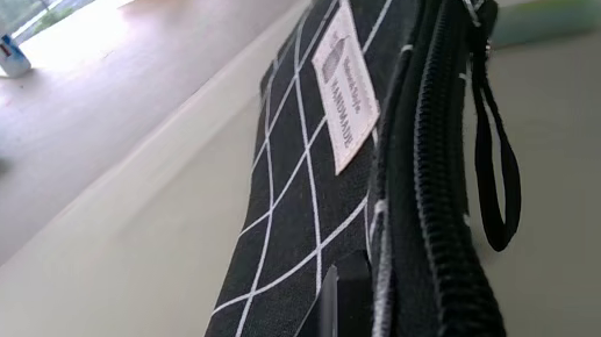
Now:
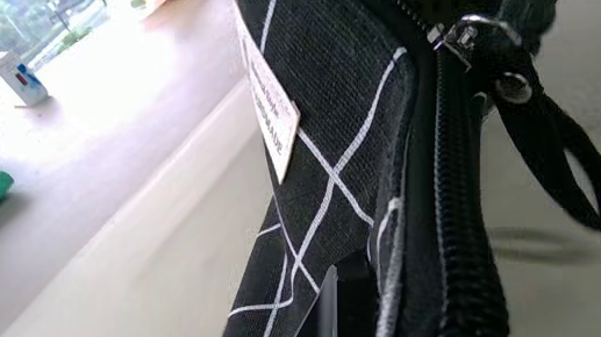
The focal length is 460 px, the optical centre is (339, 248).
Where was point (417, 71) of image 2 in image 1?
moved
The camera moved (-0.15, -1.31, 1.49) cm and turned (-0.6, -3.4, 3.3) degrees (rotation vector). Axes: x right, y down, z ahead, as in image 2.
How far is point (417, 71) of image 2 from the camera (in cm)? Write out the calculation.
In image 1: it moved, so can't triangulate
Depth by eye ≈ 7.5 cm
